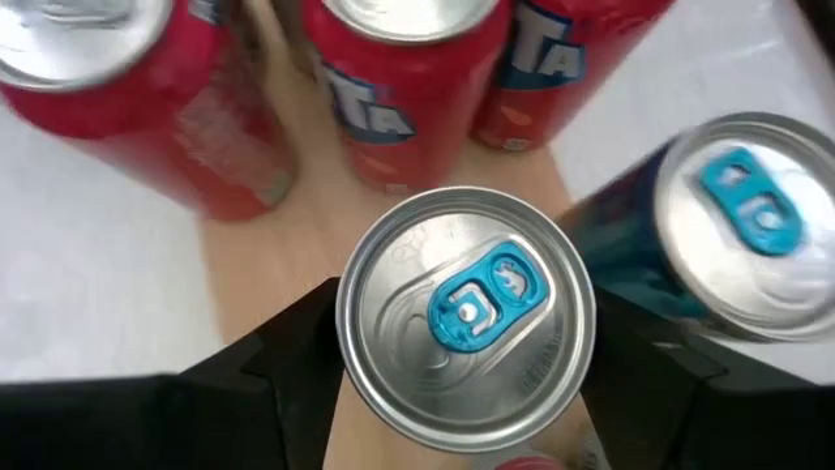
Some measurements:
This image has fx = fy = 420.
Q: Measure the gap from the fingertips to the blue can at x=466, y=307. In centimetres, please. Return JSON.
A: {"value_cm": 2.6}
